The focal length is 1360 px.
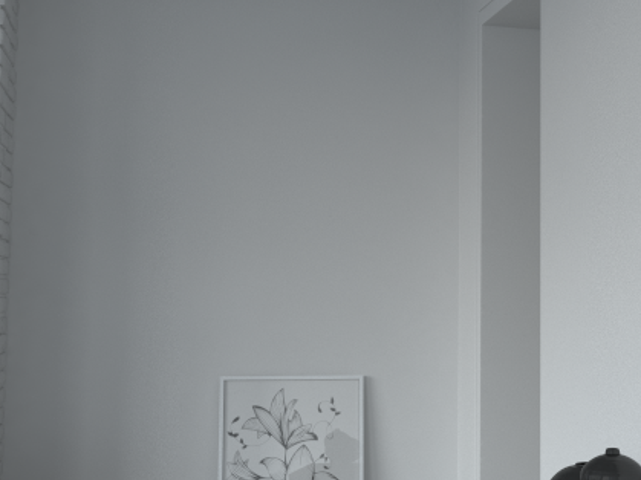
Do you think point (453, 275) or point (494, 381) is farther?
point (453, 275)

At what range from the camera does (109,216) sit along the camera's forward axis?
6110mm

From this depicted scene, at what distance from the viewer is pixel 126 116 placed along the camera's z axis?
614 cm

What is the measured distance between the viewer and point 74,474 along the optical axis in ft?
19.9

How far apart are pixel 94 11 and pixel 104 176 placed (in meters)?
0.74

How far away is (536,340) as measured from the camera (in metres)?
5.91

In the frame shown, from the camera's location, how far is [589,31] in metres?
4.38

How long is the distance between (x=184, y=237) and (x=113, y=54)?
875 mm

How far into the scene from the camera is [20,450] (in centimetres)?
603

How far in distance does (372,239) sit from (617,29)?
233cm

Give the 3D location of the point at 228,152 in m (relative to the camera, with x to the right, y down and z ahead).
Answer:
(-0.41, -0.40, 6.18)

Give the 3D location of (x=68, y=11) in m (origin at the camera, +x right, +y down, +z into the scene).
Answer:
(-1.11, -1.02, 6.12)

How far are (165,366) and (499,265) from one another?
1533 millimetres

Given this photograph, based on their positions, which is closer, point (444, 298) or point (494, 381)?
point (494, 381)

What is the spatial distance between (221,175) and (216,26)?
68 centimetres

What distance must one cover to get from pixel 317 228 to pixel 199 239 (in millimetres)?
527

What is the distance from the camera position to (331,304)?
6.21m

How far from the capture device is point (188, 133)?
6.16 m

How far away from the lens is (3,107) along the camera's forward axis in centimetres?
567

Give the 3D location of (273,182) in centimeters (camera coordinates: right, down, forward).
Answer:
(-21, -26, 620)
